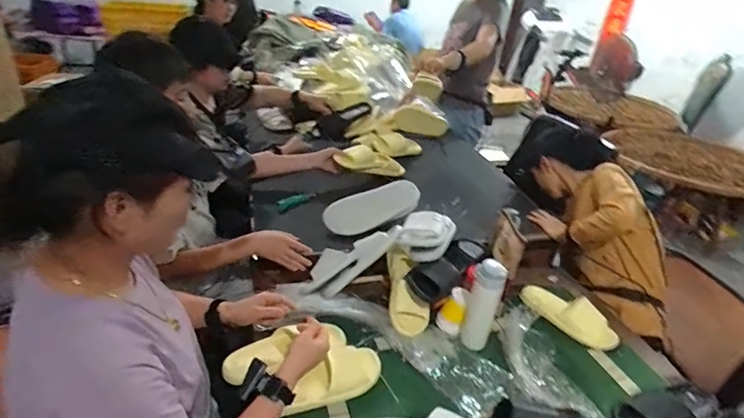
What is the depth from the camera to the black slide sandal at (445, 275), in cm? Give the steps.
Edge pixels: (413, 293), (485, 246)
Real span across the view ≈ 23.1 cm
Apparent span = √((485 − 413)² + (293 − 246)²) = 86 px
Focal length ≈ 430 px
Distance = focal length × real span / apparent span = 430 × 23.1 / 86 = 115.5 cm
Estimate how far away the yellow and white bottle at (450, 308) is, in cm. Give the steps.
Edge pixels: (460, 287), (445, 332)
Real span across the view ≈ 12.1 cm
Apparent span = √((460 − 445)² + (332 − 287)²) = 47 px
Distance = focal length × real span / apparent span = 430 × 12.1 / 47 = 110.7 cm
